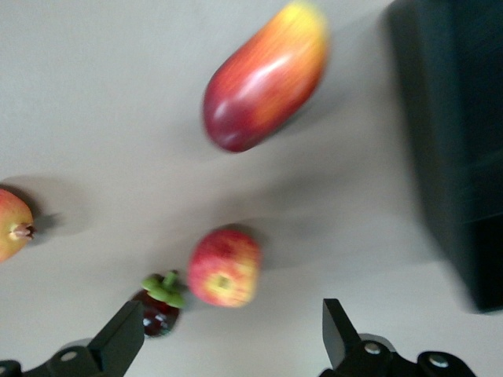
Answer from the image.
### What would you say the width of the apple at (224, 265) is? (in m) Use a full sentence.
The real width of the apple at (224, 265) is roughly 0.066 metres.

### Tell me how far into the scene the apple at (224, 265) sits, measured from the camera. (in m) Use a full sentence.
The camera is separated from the apple at (224, 265) by 0.274 metres.

